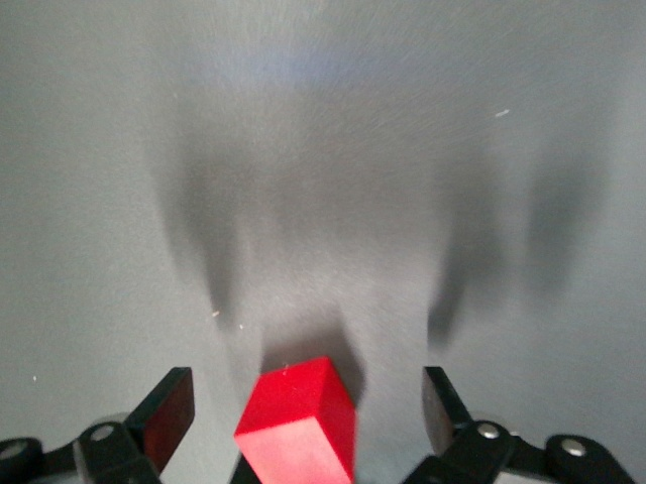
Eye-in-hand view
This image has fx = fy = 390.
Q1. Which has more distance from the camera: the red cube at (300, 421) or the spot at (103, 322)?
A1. The spot at (103, 322)

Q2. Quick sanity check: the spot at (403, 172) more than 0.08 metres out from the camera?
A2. Yes

